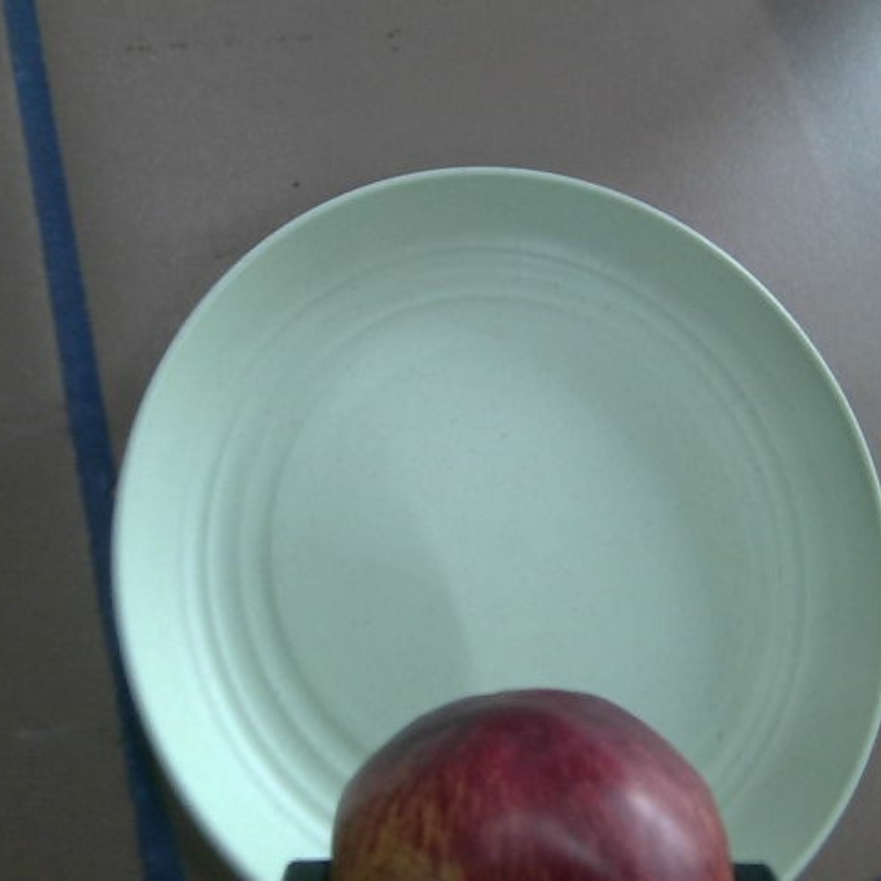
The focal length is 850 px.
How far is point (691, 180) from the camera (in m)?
0.328
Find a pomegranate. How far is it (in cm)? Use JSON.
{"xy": [533, 790], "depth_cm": 12.1}
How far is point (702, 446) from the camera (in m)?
0.281
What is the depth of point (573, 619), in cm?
25.6
